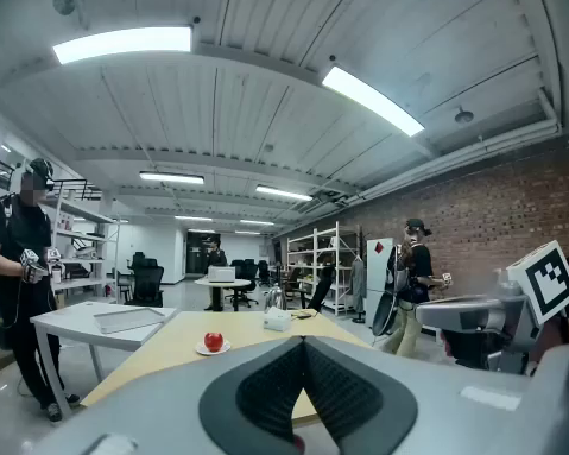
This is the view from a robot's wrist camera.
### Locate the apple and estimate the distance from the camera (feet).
(212, 341), 2.0ft

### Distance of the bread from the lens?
I'd need a view that shows the bread, and this one doesn't.

